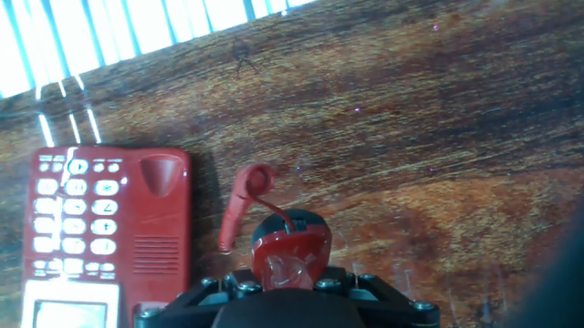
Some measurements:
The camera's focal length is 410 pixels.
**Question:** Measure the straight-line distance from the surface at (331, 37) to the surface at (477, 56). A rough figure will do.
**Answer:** 5in

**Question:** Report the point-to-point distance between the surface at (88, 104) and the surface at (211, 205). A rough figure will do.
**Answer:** 6in

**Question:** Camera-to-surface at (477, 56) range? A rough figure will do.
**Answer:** 14in

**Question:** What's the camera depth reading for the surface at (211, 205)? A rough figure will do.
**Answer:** 15in

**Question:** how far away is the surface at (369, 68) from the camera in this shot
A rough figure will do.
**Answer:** 14in

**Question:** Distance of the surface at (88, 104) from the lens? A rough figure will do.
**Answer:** 16in

